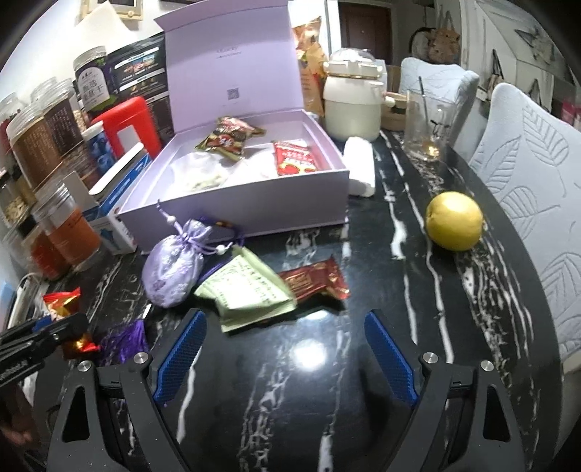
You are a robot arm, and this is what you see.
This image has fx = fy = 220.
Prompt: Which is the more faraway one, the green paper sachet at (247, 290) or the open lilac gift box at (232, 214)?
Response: the open lilac gift box

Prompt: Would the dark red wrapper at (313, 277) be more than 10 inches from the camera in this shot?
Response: no

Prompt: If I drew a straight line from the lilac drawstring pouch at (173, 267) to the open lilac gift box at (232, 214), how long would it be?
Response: 3 inches

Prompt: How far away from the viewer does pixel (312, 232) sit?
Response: 8 inches

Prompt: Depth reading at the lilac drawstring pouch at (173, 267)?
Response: 6 inches

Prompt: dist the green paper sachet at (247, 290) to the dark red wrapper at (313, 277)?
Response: 2 inches

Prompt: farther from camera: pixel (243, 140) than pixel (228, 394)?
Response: yes

